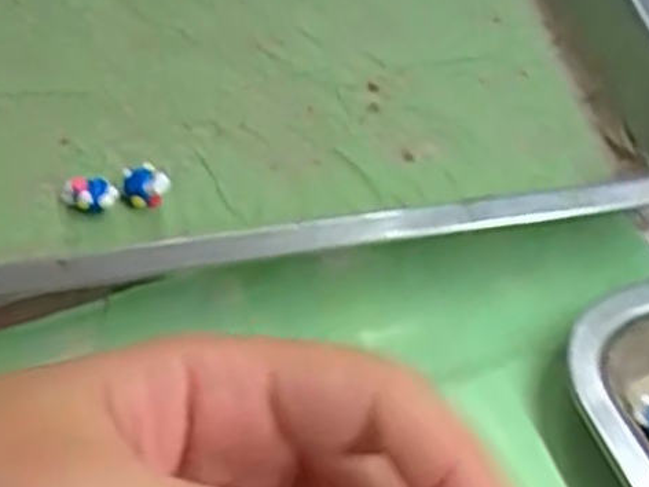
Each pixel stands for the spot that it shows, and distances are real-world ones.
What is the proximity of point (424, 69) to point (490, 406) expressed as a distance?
15.8cm

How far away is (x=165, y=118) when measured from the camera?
39.8 centimetres

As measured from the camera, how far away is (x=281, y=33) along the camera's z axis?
0.424 metres

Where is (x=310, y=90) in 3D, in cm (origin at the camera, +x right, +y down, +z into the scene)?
(-0.6, -6.8, 40.5)

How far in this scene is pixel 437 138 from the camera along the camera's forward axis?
0.398m

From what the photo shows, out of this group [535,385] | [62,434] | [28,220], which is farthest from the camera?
[28,220]

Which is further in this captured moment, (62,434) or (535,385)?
(535,385)

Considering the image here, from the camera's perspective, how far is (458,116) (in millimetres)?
403

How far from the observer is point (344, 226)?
313 mm

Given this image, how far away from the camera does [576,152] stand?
39.0 cm

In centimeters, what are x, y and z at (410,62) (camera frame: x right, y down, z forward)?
(3.8, -8.1, 41.4)

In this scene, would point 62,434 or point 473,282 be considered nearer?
point 62,434

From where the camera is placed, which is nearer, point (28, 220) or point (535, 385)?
point (535, 385)

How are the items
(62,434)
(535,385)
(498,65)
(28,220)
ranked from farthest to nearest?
(498,65), (28,220), (535,385), (62,434)

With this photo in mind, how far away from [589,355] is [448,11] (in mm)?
188

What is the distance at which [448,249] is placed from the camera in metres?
0.341

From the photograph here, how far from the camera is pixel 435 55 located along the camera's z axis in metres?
0.417

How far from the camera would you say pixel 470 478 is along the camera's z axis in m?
0.150

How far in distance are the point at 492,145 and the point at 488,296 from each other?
8.0 cm

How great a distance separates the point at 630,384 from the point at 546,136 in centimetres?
11.6

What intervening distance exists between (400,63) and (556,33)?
0.072 m

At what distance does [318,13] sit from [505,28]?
8.7 centimetres

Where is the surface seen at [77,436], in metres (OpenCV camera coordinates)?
(-0.042, 0.033, 0.156)
